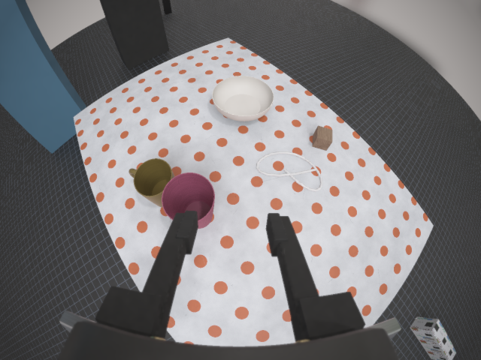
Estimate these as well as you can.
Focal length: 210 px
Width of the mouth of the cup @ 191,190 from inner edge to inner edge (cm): 7.6cm
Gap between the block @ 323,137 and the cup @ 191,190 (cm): 25.7cm
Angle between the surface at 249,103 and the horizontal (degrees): 0 deg
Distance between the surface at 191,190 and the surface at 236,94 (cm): 29.9cm
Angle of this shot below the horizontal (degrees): 66 deg
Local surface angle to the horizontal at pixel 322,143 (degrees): 89 deg
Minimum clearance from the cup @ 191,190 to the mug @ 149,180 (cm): 1.2cm
